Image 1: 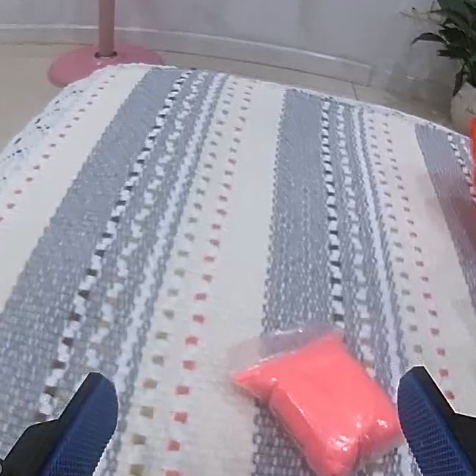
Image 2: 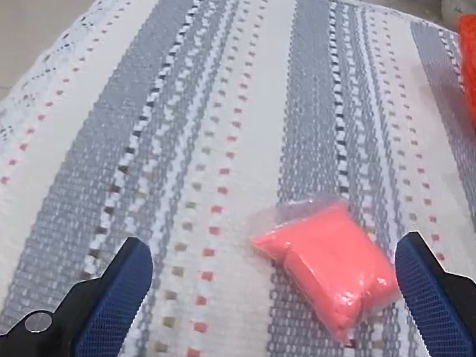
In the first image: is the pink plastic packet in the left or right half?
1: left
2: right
2
